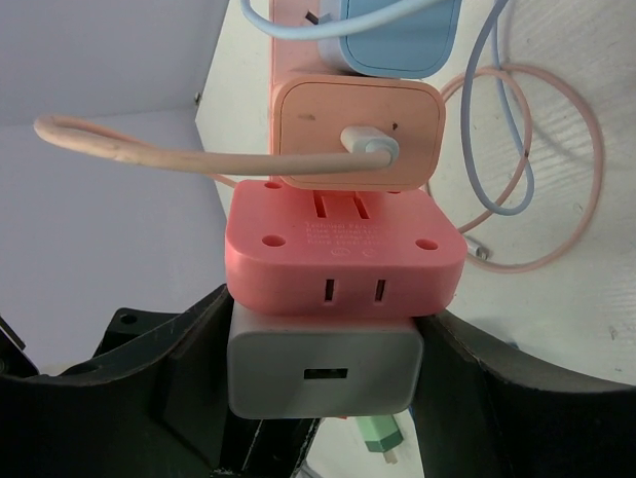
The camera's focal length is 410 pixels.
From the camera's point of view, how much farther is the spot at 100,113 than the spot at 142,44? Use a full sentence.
Taking the spot at 142,44 as the reference, the spot at 100,113 is farther away by 15.4cm.
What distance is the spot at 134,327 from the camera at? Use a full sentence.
From where the picture was taken, the spot at 134,327 is about 20.0cm away.
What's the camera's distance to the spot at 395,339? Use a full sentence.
The camera is separated from the spot at 395,339 by 10.5cm.
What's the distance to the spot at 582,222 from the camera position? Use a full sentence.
From where the picture was taken, the spot at 582,222 is about 19.7cm away.
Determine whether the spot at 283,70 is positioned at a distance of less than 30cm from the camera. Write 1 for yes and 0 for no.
1
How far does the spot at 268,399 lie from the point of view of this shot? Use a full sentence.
From the lens, the spot at 268,399 is about 11.1cm away.
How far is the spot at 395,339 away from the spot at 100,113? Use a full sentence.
The spot at 100,113 lies at a distance from the spot at 395,339 of about 80.7cm.
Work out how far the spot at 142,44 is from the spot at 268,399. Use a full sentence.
The Euclidean distance from the spot at 142,44 to the spot at 268,399 measures 62.8cm.
